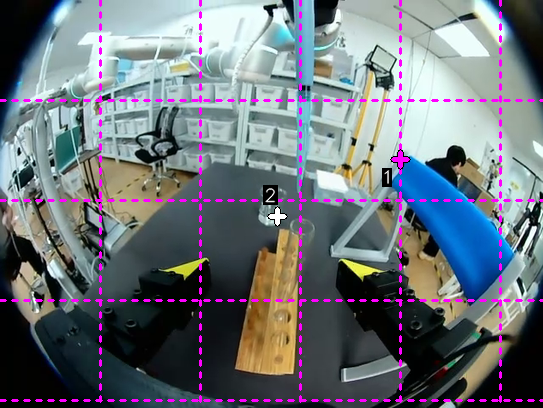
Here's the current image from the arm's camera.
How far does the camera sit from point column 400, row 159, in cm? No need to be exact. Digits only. 27
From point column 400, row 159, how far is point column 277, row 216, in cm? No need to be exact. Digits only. 32
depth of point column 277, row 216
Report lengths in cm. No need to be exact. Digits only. 45
